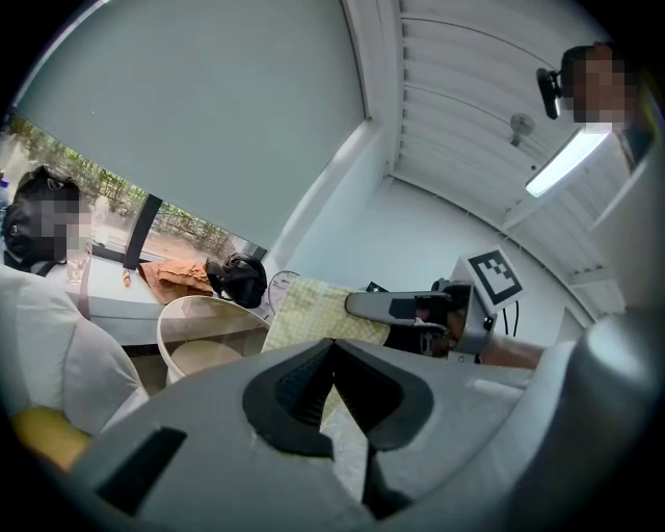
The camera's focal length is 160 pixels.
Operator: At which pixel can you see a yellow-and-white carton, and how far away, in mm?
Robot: This image doesn't seem to have a yellow-and-white carton in it.
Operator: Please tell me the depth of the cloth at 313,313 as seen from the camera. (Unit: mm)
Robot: 178 mm.
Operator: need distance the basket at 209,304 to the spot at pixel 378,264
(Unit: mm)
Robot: 1929 mm.
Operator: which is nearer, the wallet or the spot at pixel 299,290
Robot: I don't see the wallet anywhere in the frame.
